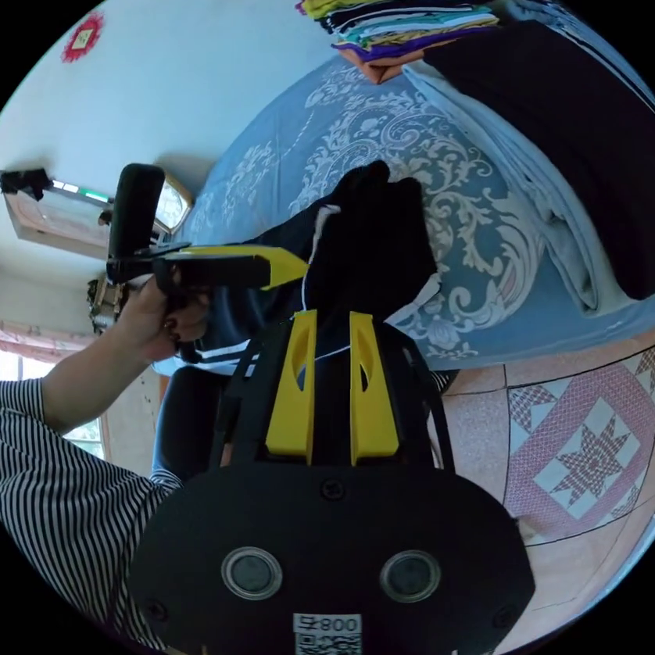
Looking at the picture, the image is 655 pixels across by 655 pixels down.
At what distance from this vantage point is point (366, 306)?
0.222 meters

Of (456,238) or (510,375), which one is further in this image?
(510,375)

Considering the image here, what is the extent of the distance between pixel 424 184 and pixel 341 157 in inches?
7.42

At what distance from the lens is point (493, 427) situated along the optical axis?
1.999ft

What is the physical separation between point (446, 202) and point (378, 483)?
0.887 feet

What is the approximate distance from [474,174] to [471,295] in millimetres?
151

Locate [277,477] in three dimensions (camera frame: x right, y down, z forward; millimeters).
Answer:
(-13, 38, 48)

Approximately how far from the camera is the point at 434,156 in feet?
0.712

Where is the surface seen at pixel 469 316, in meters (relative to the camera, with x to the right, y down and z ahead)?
(0.140, -0.010, 0.190)

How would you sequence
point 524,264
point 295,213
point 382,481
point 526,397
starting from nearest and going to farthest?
point 382,481
point 524,264
point 295,213
point 526,397

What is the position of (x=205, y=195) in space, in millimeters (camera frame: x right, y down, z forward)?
(-620, -656, 898)

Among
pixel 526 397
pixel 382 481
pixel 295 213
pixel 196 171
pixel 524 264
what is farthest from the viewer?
pixel 196 171

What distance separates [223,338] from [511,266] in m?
0.499

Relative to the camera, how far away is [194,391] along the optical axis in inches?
22.99

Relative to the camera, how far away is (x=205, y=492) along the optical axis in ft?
0.140

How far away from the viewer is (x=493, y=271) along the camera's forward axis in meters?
0.169

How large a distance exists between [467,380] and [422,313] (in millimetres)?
679

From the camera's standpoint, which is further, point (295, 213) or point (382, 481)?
point (295, 213)

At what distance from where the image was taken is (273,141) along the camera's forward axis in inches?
21.10

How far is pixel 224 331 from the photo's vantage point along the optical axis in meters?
0.445

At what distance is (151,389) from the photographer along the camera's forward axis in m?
2.785

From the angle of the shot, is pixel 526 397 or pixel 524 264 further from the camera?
pixel 526 397

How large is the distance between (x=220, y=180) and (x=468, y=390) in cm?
134.6
